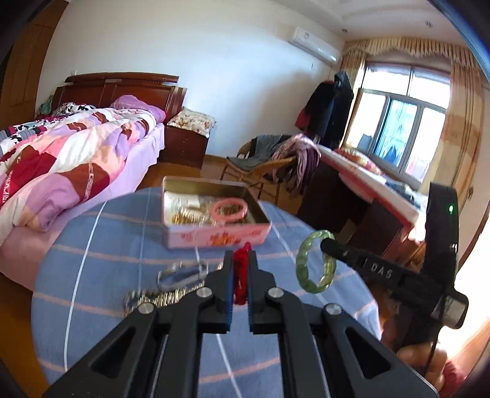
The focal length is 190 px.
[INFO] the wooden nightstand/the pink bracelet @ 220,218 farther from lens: wooden nightstand
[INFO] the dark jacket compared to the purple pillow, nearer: purple pillow
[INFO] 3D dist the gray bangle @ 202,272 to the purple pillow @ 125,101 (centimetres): 210.6
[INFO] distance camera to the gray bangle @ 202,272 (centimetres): 25.2
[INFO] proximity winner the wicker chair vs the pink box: pink box
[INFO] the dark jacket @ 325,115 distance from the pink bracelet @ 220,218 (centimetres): 213.9
